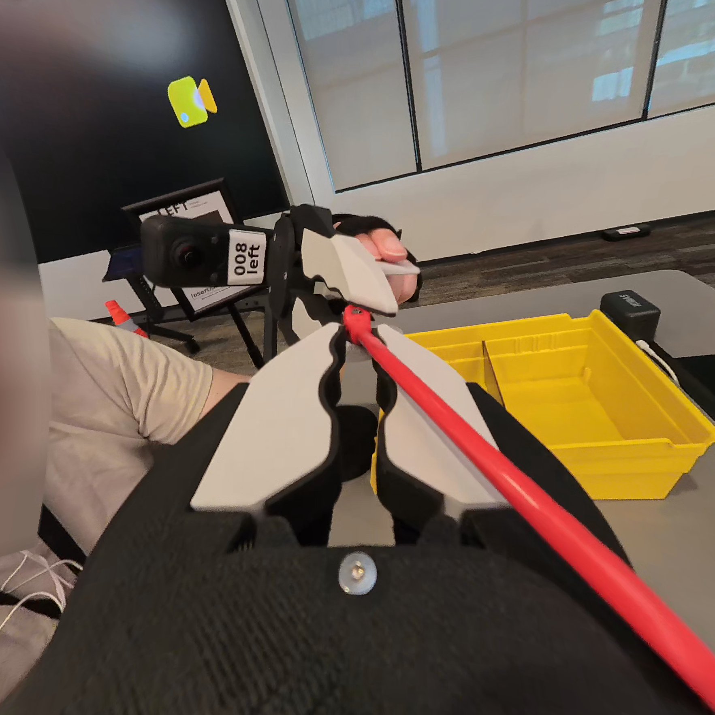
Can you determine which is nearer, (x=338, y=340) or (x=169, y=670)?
(x=169, y=670)

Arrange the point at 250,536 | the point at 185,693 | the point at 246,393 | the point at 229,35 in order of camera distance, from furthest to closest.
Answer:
the point at 229,35 → the point at 246,393 → the point at 250,536 → the point at 185,693

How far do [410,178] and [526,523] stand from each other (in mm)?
2887

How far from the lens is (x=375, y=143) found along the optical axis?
8.093 ft

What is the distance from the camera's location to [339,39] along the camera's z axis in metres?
2.152

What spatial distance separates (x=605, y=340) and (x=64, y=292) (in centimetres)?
353.5

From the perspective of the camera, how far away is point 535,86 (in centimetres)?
215.2

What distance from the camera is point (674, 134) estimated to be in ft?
7.025

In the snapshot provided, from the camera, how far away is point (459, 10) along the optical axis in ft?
6.552

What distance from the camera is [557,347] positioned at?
1.458 feet

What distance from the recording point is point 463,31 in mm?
2049

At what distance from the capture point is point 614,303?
490mm

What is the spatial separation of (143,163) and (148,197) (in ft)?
0.441

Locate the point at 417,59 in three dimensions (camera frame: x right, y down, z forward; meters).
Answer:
(0.420, -2.047, 2.157)

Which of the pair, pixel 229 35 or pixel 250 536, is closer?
pixel 250 536

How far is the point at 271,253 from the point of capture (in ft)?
0.816

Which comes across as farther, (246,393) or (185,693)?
(246,393)

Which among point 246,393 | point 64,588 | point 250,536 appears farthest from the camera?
point 64,588

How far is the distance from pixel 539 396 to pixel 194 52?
1.526 meters

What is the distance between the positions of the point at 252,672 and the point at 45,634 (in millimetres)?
450

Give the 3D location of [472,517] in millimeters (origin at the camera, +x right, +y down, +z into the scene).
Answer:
(22, 31, 63)

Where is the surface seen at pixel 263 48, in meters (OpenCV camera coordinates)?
(-0.606, -2.014, 2.065)

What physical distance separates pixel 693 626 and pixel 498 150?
289.1 centimetres
